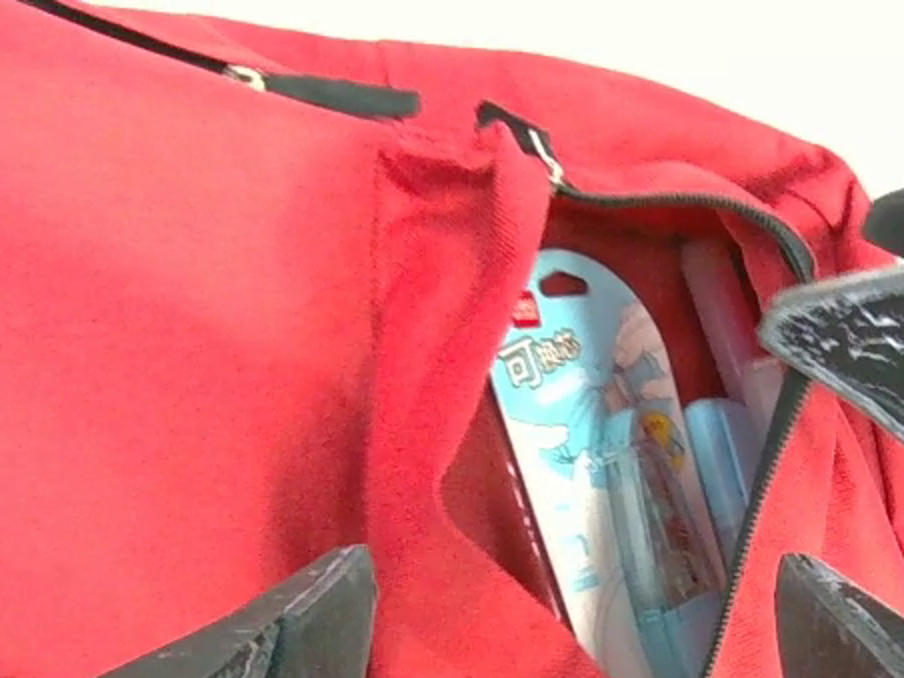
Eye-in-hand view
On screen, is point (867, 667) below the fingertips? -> yes
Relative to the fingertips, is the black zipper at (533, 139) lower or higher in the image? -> higher
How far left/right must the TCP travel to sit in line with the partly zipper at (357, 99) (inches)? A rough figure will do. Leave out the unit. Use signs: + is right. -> -2
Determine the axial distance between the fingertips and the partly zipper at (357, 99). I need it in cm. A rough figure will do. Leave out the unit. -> 15
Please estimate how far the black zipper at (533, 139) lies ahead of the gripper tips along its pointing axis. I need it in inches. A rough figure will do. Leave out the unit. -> 5
